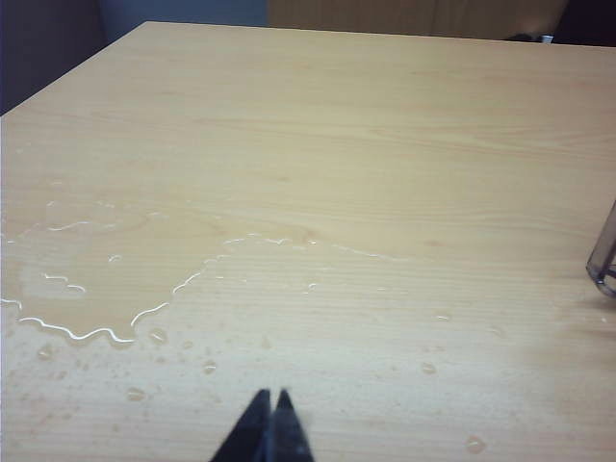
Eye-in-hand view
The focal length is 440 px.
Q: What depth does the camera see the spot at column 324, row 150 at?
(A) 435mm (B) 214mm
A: A
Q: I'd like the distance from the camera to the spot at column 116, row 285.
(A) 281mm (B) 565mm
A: A
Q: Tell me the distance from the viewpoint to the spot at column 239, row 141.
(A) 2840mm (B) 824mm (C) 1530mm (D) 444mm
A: D
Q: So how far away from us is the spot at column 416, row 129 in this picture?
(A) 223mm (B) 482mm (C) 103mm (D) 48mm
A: B
